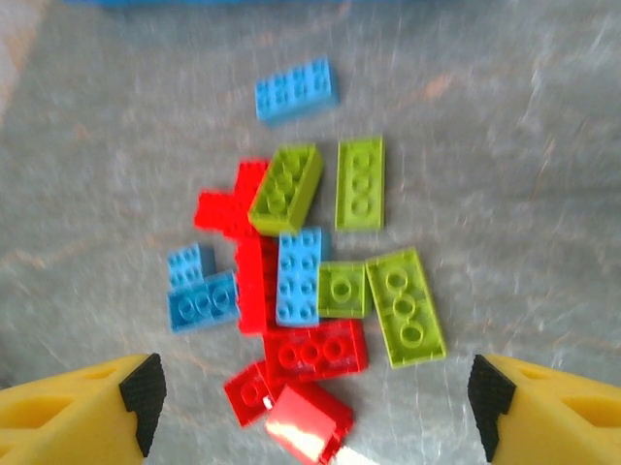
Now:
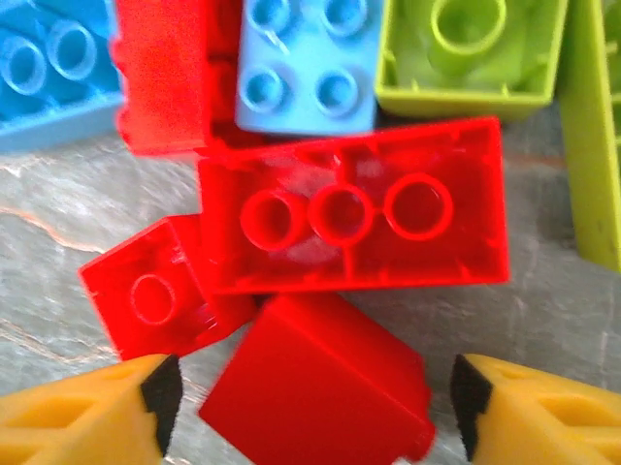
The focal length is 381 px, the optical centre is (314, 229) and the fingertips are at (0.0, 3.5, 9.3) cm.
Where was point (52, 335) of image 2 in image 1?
[198, 414]
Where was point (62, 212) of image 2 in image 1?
[207, 356]
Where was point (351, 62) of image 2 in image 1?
[309, 301]
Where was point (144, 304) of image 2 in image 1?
[246, 396]
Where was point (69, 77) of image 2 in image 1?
[220, 308]
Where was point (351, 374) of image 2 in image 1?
[313, 408]
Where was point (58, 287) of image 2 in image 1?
[202, 391]
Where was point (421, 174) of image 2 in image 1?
[333, 338]
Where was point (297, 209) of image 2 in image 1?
[296, 352]
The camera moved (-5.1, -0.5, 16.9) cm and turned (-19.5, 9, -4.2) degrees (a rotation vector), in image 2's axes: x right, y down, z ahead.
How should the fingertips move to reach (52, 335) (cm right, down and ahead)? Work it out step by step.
Match in image 1: (198, 414)
Lens distortion: small
Without the rotation = (198, 414) rotated by (19.5, -9, 4.2) degrees = (135, 267)
Disparity in x = 135 - 52 = 83 px
Pixels from centre = 135 - 314 = -179 px
Depth = (focal length * move right - pixels from centre * move ahead) / disparity = (381 * (-5.1) - (-179) * 16.9) / 83 = (-1943.1 - (-3025.1)) / 83 = 1082 / 83 = 13.0 cm
Right of the camera = (x - centre x) * depth / focal length = (52 - 314) * 13.0 / 381 = -8.9 cm
Down from the camera = (y - centre y) * depth / focal length = (335 - 229) * 13.0 / 381 = 3.6 cm
Offset = (right, down, depth) - fingertips = (-8.9, 3.6, 13.0) - (0.0, 3.5, 9.3) = (-8.9, 0.1, 3.7) cm
Between the fingers? no
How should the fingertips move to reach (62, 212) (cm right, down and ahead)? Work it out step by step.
Match in image 1: (207, 356)
Lens distortion: small
Without the rotation = (207, 356) rotated by (19.5, -9, 4.2) degrees = (141, 215)
Disparity in x = 141 - 62 = 79 px
Pixels from centre = 141 - 314 = -173 px
Depth = (focal length * move right - pixels from centre * move ahead) / disparity = (381 * (-5.1) - (-173) * 16.9) / 79 = (-1943.1 - (-2923.7)) / 79 = 980.6 / 79 = 12.4 cm
Right of the camera = (x - centre x) * depth / focal length = (62 - 314) * 12.4 / 381 = -8.2 cm
Down from the camera = (y - centre y) * depth / focal length = (212 - 229) * 12.4 / 381 = -0.6 cm
Offset = (right, down, depth) - fingertips = (-8.2, -0.6, 12.4) - (0.0, 3.5, 9.3) = (-8.2, -4.1, 3.1) cm
Between the fingers? no
